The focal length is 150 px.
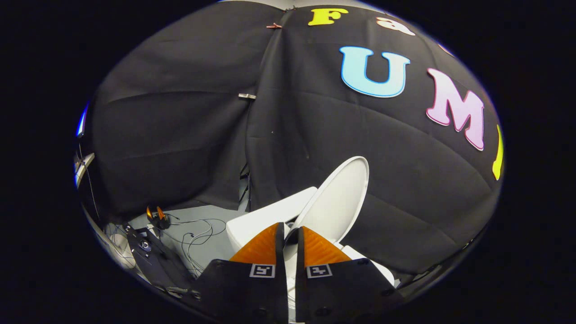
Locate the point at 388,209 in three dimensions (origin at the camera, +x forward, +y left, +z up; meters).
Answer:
(0.543, -0.438, -0.219)

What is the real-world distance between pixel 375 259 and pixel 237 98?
4.445 feet

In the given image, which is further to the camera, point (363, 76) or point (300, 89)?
point (300, 89)

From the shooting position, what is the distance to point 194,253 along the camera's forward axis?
0.612m

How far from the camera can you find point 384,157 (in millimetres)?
528

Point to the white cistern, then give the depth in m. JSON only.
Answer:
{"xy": [265, 218], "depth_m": 0.361}

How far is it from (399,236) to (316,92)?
3.062 feet

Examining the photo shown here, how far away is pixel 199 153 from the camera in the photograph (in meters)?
0.742

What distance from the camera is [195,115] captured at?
0.625 meters

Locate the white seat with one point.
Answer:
[377,271]

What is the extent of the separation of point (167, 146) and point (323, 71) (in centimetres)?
94.2

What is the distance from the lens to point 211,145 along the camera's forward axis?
2.547ft

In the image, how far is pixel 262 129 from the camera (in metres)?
0.896

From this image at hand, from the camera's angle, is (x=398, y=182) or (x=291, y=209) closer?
(x=291, y=209)

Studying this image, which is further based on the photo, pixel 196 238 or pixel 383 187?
pixel 196 238

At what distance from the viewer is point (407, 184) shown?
483 mm

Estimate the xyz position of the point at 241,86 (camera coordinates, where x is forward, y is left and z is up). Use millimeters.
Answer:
(713, 296, 557)

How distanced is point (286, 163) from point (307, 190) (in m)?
0.416

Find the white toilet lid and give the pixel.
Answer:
[338,201]

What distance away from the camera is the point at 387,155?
0.520 m
